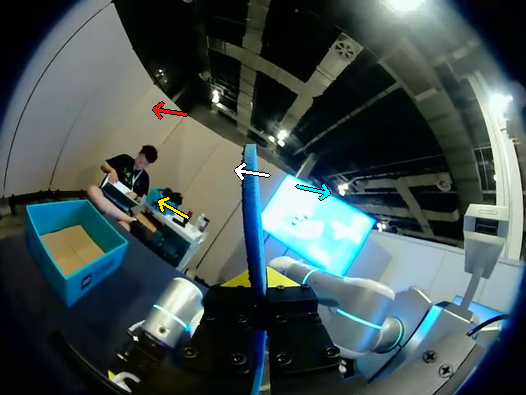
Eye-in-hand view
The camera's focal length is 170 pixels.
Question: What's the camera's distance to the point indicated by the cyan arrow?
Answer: 1.59 m

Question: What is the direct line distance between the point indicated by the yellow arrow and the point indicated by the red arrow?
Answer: 1.38 m

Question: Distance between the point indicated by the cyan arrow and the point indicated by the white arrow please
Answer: 1.20 m

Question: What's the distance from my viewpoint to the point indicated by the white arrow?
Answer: 2.21 m

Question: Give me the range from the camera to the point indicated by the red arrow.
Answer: 1.83 m

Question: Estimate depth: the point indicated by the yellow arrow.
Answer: 1.56 m

